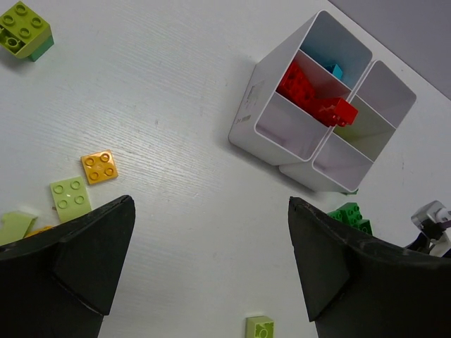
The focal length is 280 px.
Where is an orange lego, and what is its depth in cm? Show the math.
Position in the image: (99, 165)
Opposite edges: (85, 171), (114, 162)
Size in pixels = √((114 − 85)² + (171 − 162)²) = 30 px
Physical size ≈ 3.1 cm
Depth = focal length × physical size / size in pixels = 280 × 3.1 / 30 = 28.9 cm
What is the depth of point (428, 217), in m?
0.329
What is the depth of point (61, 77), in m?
0.311
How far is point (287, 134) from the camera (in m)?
0.411
